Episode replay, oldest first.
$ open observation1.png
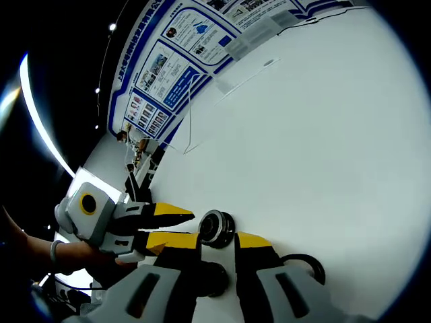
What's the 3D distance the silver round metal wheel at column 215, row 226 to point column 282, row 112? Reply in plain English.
That's roughly 17.2 centimeters.
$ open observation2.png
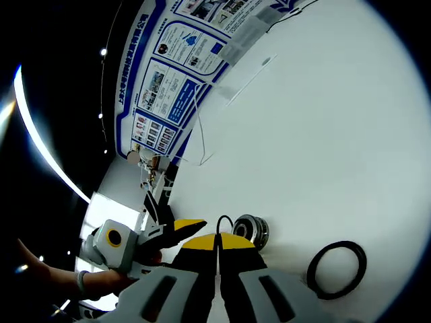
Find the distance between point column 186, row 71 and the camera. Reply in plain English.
About 181.9 centimeters from the camera.
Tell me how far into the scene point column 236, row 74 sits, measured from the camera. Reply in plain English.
The camera is 59.2 centimeters from point column 236, row 74.
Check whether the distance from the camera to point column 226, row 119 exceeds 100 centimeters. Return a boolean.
False
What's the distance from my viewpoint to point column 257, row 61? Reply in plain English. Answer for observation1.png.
42.3 centimeters or so.
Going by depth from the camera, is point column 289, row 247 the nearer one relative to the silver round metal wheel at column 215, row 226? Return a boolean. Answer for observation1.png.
True
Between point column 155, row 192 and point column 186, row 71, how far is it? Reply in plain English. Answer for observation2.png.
Best guess: 189.5 centimeters.
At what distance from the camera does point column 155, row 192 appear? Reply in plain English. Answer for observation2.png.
Its depth is about 189.5 centimeters.
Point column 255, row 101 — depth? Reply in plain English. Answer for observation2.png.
Roughly 28.5 centimeters.
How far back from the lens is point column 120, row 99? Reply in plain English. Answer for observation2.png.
Point column 120, row 99 sits about 225.1 centimeters away.
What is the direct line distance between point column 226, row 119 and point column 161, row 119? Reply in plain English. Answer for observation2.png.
It comes to 266.7 centimeters.
